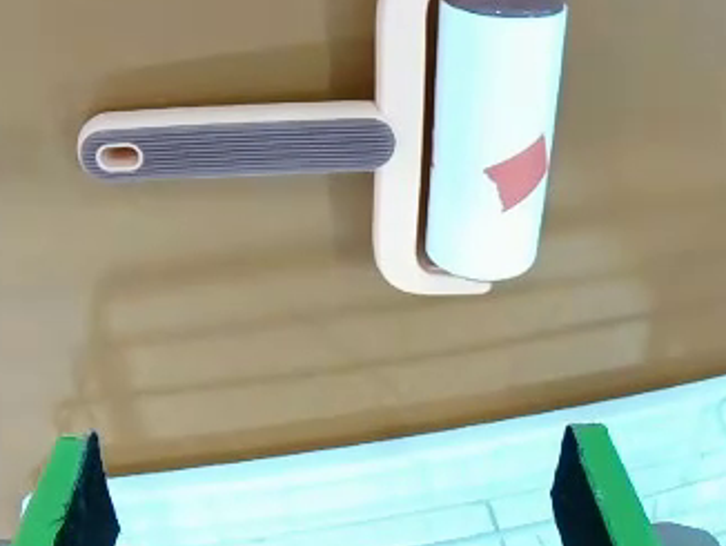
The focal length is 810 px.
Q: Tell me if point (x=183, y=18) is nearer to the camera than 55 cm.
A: yes
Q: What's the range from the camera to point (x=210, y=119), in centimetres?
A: About 27.4 cm.
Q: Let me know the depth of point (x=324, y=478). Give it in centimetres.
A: 39.5 cm from the camera.
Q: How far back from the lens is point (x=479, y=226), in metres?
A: It's 0.286 m away.
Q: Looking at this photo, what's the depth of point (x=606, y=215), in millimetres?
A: About 341 mm.
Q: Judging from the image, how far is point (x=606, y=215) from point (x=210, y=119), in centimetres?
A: My estimate is 17.6 cm.
